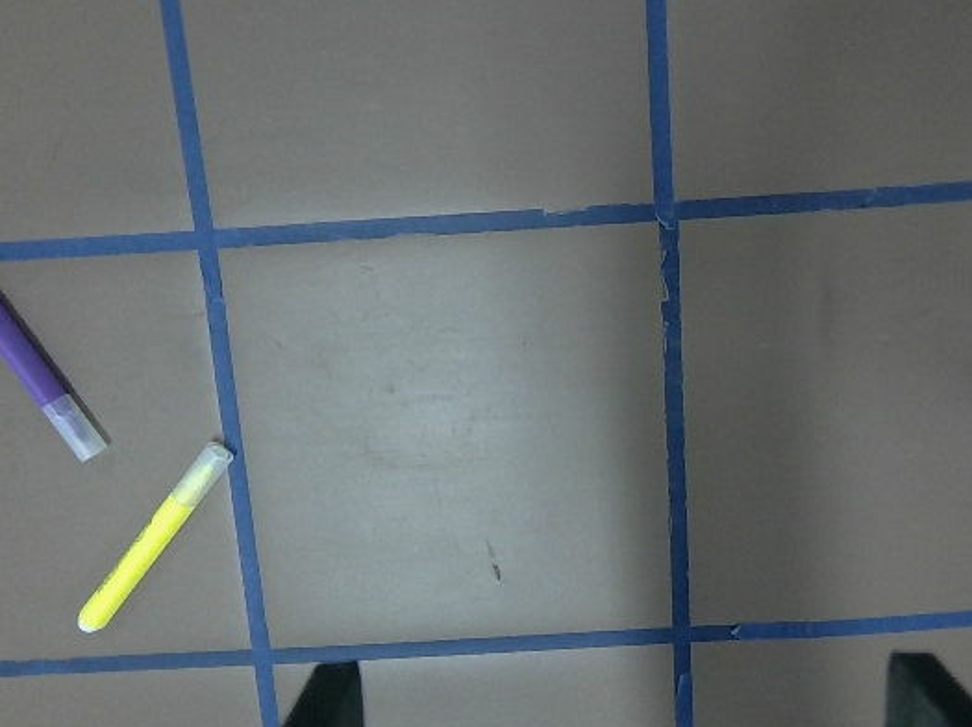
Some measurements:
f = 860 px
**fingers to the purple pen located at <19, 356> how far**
~421 millimeters.

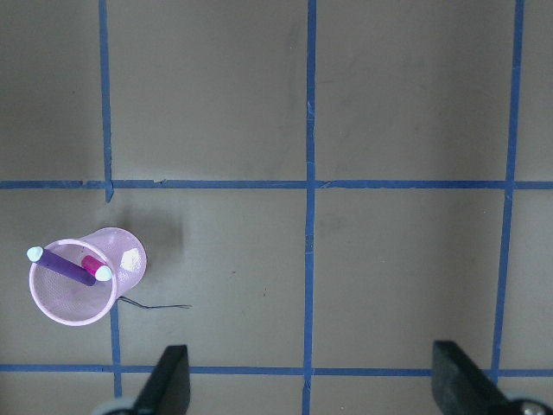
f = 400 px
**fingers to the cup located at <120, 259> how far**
~338 millimeters.

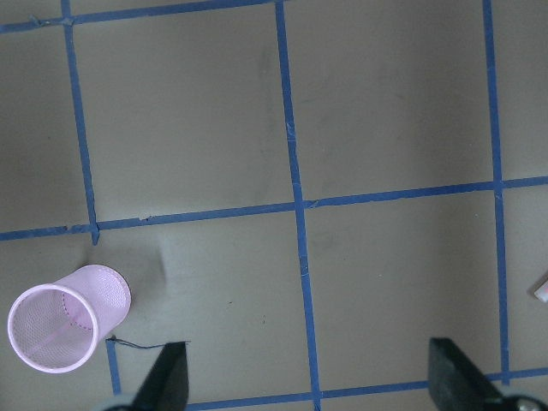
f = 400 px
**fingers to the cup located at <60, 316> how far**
~398 millimeters.

